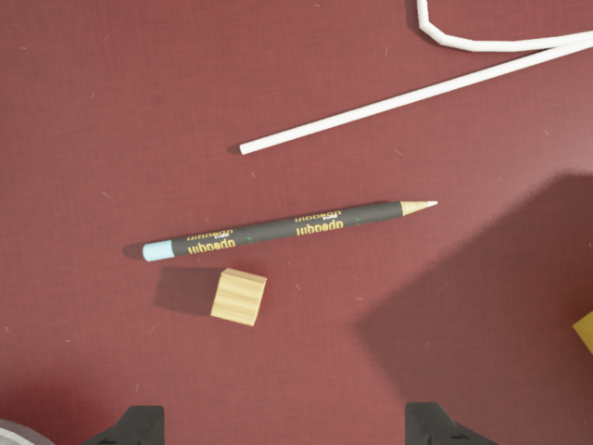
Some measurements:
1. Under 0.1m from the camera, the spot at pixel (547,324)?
Nope
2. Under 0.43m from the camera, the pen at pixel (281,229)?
Yep
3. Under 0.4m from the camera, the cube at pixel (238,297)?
Yep
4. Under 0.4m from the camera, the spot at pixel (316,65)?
Yep
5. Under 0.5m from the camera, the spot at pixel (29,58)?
Yep
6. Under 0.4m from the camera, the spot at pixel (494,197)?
Yep
